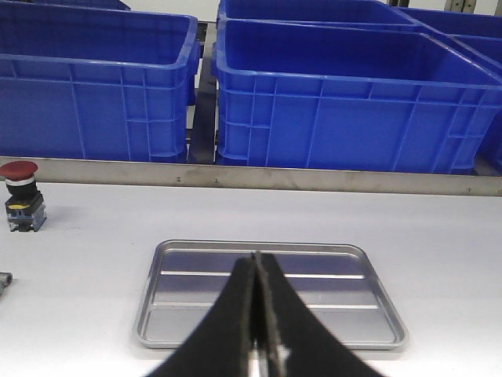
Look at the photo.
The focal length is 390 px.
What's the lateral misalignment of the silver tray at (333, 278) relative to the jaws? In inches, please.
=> right by 3.4
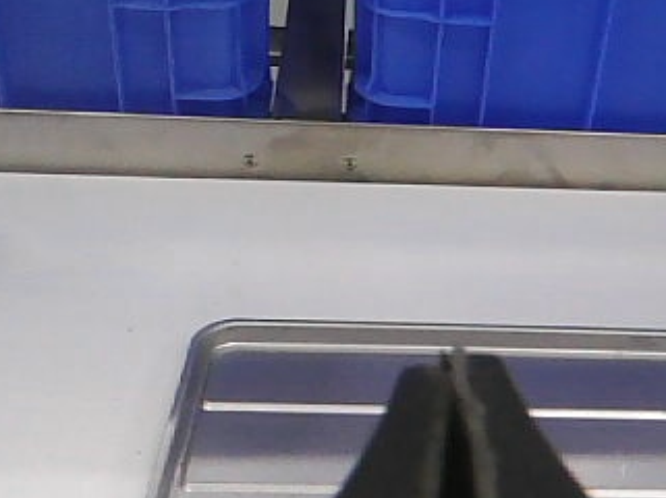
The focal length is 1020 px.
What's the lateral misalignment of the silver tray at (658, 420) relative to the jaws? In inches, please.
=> right by 3.4
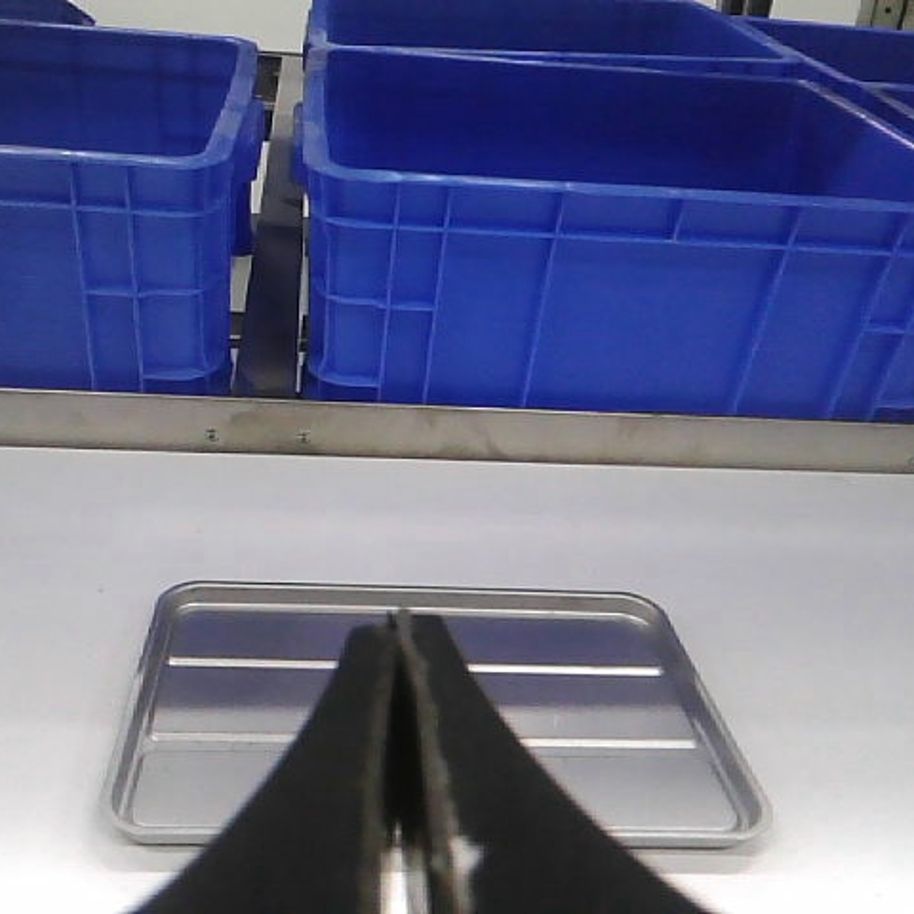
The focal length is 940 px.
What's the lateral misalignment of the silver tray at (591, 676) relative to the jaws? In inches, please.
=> right by 3.4
